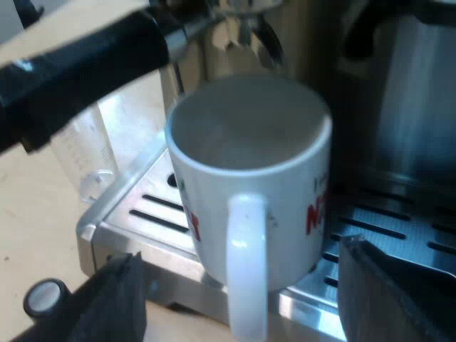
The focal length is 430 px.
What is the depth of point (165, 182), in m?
0.32
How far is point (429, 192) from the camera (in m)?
0.29
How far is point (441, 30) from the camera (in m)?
0.23
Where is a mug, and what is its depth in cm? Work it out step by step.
Pixel: (249, 164)
Endpoints: (235, 76), (287, 285)
Span in pixels = √((287 - 235)² + (285 - 76)²) = 215 px
Real span ≈ 12.1 cm
Depth = focal length × real span / span in pixels = 430 × 12.1 / 215 = 24.2 cm
